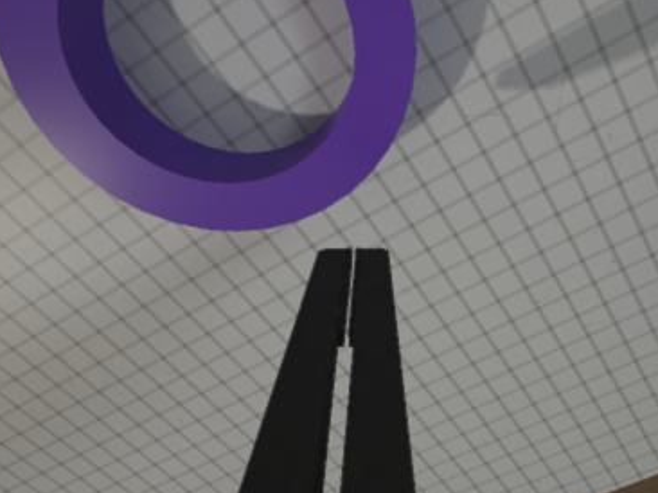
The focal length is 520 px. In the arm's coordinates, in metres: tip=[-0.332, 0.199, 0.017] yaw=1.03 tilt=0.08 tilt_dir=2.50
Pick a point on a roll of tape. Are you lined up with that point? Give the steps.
Roll of tape: at (67, 27)
Where the gripper would land: (362, 168)
Gap right in the picture ≈ -0.076 m
Gap up in the picture ≈ 0.050 m
Picture right, in the arm's axes = (cos(yaw), sin(yaw)) = (cos(1.03), sin(1.03)) = (0.515, 0.857)
Picture up, in the arm's axes = (-sin(yaw), cos(yaw)) = (-0.857, 0.515)
Move = gap right * picture right + gap up * picture up = -0.076 * (0.515, 0.857) + 0.050 * (-0.857, 0.515) = (-0.082, -0.039) m
New position = tip + move = (-0.332, 0.199) + (-0.082, -0.039) = (-0.414, 0.160) m
Distance to move = sqrt((-0.082)^2 + (-0.039)^2) = 0.091 m
Lined up (within 0.02 m)? 0.091 >= 0.02, so no
